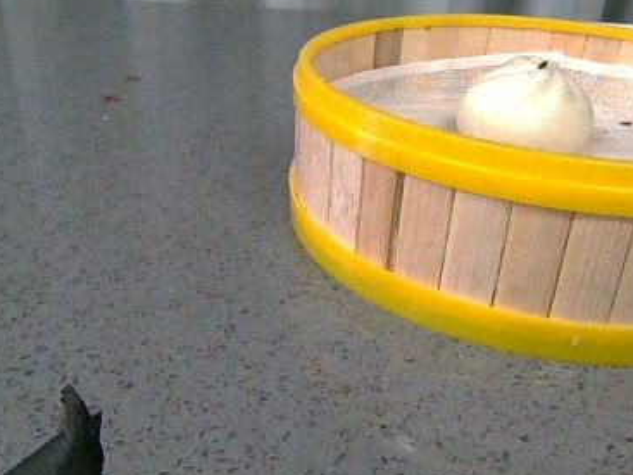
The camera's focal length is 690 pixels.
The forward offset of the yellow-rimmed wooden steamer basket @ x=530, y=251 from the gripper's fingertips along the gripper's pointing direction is 108 mm.
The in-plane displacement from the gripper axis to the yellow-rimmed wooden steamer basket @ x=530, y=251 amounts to 54 mm to the right and 21 mm down.
